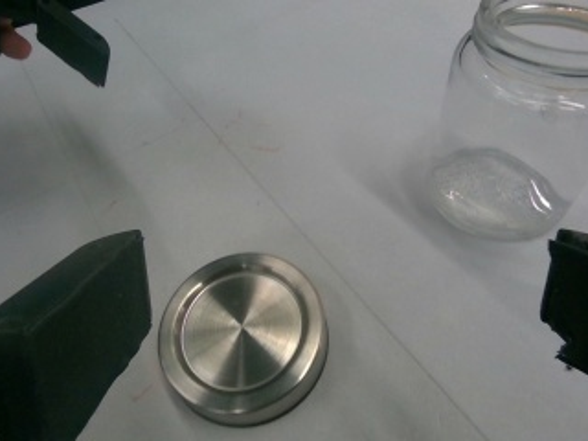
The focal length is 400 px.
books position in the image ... can't see any books
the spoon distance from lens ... no spoon visible
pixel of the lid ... (243, 337)
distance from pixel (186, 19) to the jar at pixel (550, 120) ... 338 mm
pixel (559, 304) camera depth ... 82 mm
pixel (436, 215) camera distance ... 216 mm
